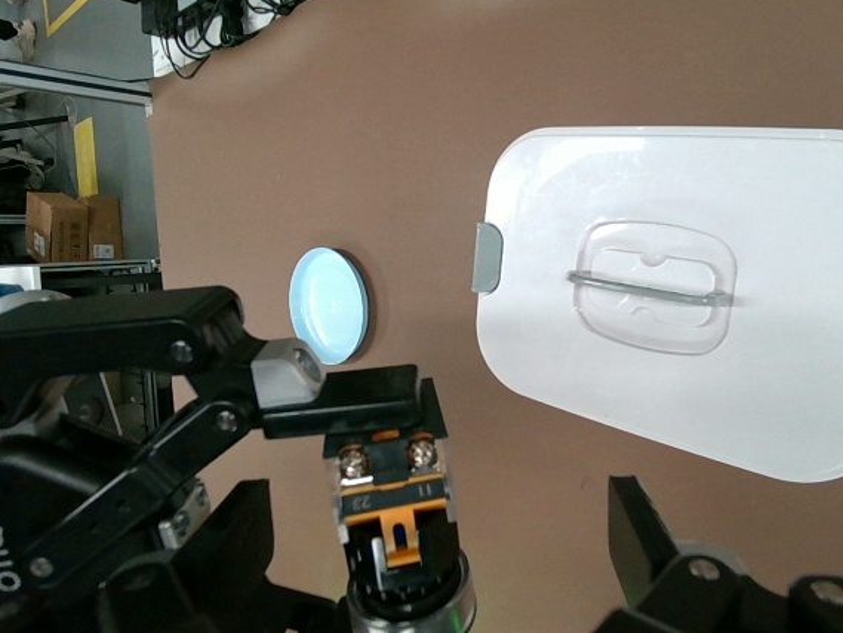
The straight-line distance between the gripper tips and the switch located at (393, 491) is 41 mm.
